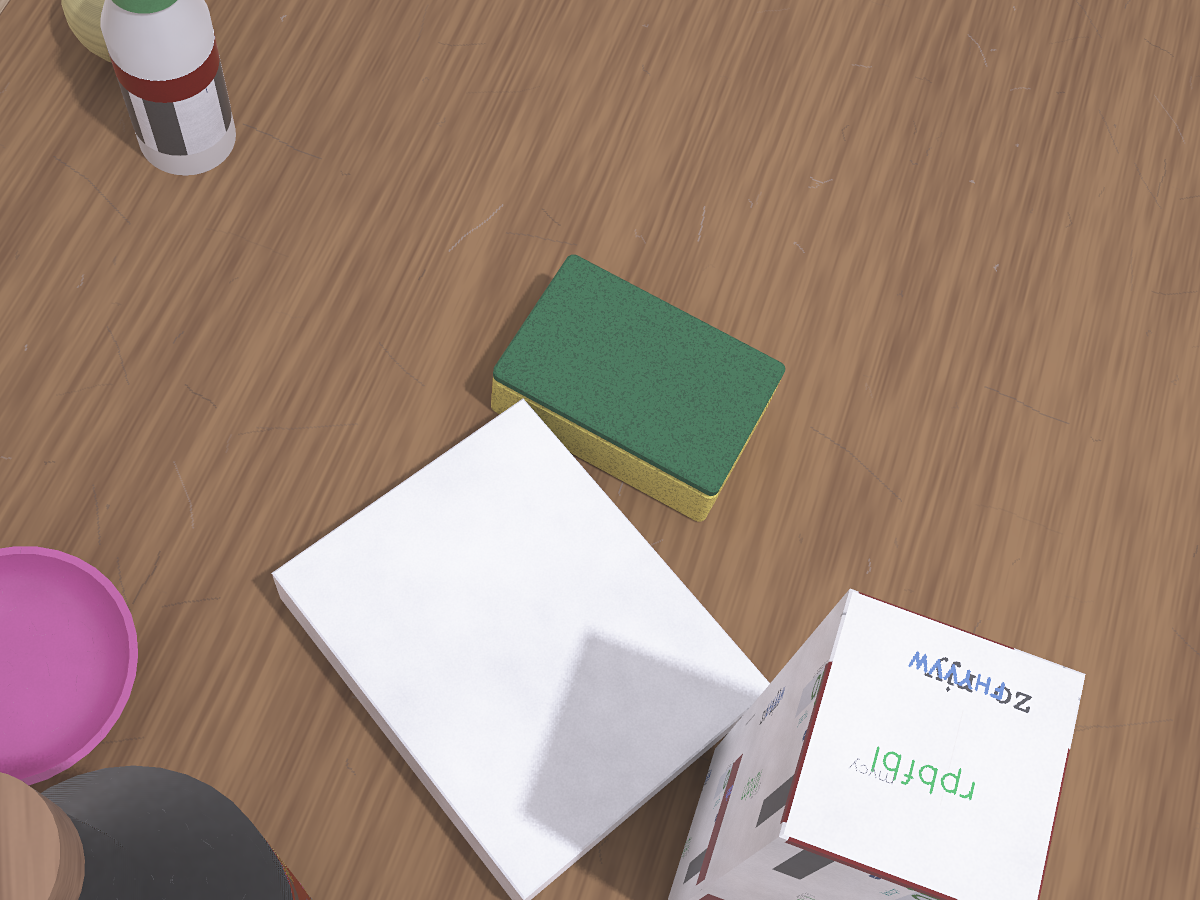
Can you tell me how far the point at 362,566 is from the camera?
53.0 centimetres

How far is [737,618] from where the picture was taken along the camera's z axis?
57.1 cm

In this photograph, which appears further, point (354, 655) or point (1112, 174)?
point (1112, 174)

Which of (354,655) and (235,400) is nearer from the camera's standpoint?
(354,655)

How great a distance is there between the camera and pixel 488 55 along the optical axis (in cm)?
67.1

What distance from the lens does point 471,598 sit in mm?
529

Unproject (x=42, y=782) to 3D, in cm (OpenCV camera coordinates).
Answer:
(-20.5, 12.2, 51.9)

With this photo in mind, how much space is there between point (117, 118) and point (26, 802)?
0.47 metres

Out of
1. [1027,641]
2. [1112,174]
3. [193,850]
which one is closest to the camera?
[193,850]

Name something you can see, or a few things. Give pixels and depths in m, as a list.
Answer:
- sponge (637,385): 0.569 m

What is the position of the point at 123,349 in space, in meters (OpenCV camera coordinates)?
(-0.200, -0.042, 0.591)

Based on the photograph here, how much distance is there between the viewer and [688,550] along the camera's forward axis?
58.1 cm

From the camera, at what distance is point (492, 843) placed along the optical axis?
1.622ft

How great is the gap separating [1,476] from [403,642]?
0.600ft

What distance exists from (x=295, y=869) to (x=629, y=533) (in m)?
0.17

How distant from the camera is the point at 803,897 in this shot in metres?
0.39

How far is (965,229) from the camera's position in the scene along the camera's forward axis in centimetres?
65.9

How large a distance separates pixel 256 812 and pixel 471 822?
0.281ft
